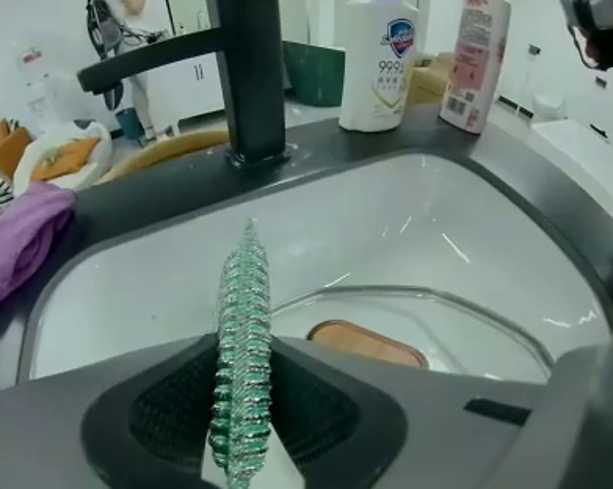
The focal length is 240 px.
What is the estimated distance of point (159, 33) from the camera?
1.21 meters

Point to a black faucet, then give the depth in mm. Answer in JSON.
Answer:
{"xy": [242, 50], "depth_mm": 134}

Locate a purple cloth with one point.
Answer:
(3,248)

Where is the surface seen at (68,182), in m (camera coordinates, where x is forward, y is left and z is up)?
(0.992, 1.504, 0.383)

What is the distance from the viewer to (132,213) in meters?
0.17

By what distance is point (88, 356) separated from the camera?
0.12 m

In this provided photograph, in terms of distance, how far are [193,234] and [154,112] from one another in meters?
1.92

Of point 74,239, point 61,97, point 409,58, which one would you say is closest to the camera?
point 74,239

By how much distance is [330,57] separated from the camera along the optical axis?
1.84 m

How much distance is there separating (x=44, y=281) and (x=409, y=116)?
0.47 metres

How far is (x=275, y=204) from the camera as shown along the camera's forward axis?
207mm

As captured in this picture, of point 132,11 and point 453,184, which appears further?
point 132,11

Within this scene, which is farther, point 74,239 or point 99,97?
point 99,97

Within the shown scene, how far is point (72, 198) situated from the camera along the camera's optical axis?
15.1 centimetres

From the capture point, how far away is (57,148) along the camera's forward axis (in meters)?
1.03

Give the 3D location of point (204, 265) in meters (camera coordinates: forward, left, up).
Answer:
(0.176, 0.080, -0.018)

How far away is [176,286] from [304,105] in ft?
8.43

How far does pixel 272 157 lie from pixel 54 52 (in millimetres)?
2630

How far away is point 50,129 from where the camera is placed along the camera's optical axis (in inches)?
42.73
